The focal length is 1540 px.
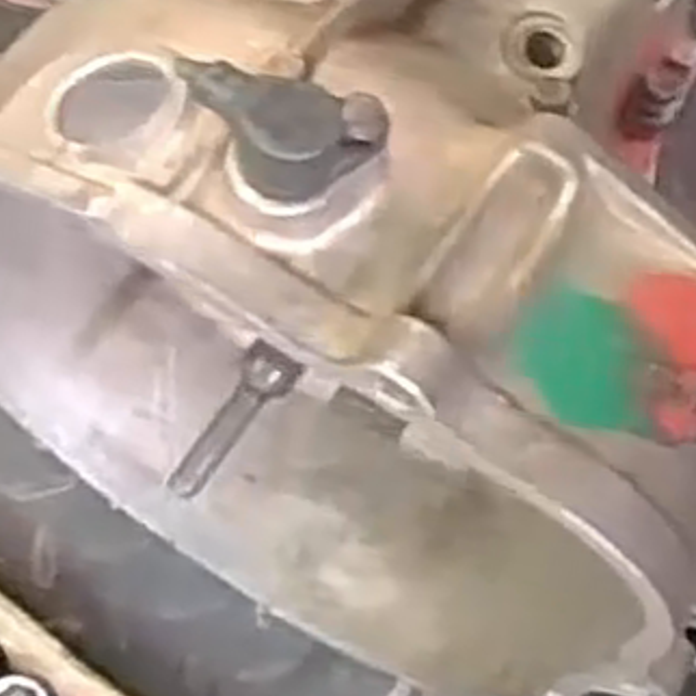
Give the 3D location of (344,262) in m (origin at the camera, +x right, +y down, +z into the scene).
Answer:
(-0.001, -0.021, 0.380)

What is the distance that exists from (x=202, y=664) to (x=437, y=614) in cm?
10.1

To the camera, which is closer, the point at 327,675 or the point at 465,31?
the point at 465,31

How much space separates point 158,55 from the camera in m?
0.414

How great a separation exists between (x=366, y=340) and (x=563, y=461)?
5.3 centimetres

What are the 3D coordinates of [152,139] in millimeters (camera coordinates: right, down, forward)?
(-50, -53, 392)

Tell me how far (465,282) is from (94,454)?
0.272 m

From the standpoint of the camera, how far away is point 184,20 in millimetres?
420

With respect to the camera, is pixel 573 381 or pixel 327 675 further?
pixel 327 675

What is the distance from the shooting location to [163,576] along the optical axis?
62.6 centimetres

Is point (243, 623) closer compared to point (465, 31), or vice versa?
point (465, 31)

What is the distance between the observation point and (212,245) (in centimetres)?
37.5

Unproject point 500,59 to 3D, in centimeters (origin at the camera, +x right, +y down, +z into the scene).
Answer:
(4.7, -8.9, 46.9)

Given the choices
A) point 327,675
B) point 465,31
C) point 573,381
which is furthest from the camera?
point 327,675

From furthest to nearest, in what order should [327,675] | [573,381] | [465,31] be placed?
[327,675] > [465,31] > [573,381]

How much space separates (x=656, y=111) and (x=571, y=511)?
21.0 centimetres

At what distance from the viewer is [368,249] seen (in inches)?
14.97

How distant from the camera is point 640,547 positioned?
0.356m

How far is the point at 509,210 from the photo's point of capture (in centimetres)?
38.6

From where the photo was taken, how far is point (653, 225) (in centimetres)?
37.8

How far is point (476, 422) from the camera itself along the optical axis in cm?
35.3

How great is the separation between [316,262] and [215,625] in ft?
0.907

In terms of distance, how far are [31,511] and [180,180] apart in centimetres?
28.3
